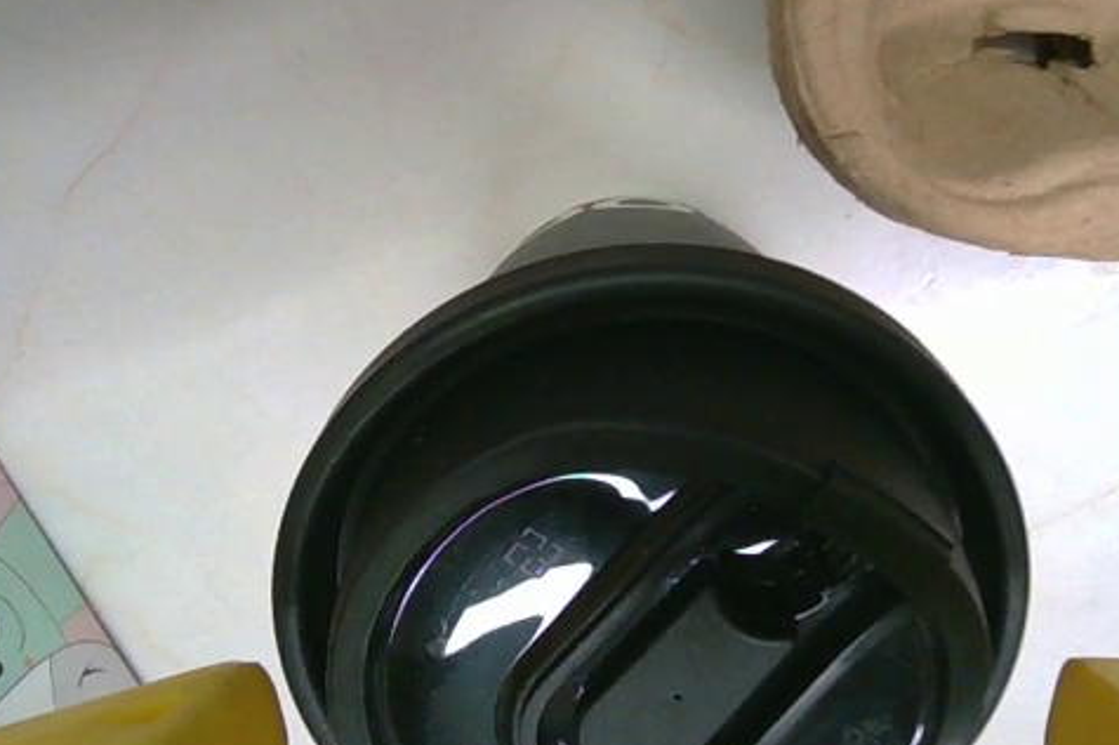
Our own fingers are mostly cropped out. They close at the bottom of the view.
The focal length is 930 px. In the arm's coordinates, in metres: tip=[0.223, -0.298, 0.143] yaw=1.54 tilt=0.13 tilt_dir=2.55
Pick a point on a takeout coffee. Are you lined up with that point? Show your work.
Takeout coffee: at (649, 614)
Where the gripper would land: (662, 693)
Offset right in the picture ~ -0.001 m
Offset up in the picture ~ 0.009 m
Picture right, in the arm's axes = (cos(yaw), sin(yaw)) = (cos(1.54), sin(1.54)) = (0.031, 1.000)
Picture up, in the arm's axes = (-sin(yaw), cos(yaw)) = (-1.000, 0.031)
Move = offset right * picture right + offset up * picture up = -0.001 * (0.031, 1.000) + 0.009 * (-1.000, 0.031) = (-0.009, -0.001) m
New position = tip + move = (0.223, -0.298) + (-0.009, -0.001) = (0.214, -0.299) m
Distance to move = sqrt((-0.009)**2 + (-0.001)**2) = 0.009 m
Lined up (within 0.02 m)? 0.009 < 0.02, so yes
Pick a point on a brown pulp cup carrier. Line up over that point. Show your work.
Brown pulp cup carrier: at (1094, 34)
Where the gripper would land: (662, 693)
Offset right in the picture ~ 0.089 m
Offset up in the picture ~ 0.063 m
Picture right, in the arm's axes = (cos(yaw), sin(yaw)) = (cos(1.54), sin(1.54)) = (0.031, 1.000)
Picture up, in the arm's axes = (-sin(yaw), cos(yaw)) = (-1.000, 0.031)
Move = offset right * picture right + offset up * picture up = 0.089 * (0.031, 1.000) + 0.063 * (-1.000, 0.031) = (-0.060, 0.091) m
New position = tip + move = (0.223, -0.298) + (-0.060, 0.091) = (0.163, -0.207) m
Distance to move = sqrt((-0.060)**2 + 0.091**2) = 0.109 m
Already lined up (within 0.02 m)? 0.109 >= 0.02, so no
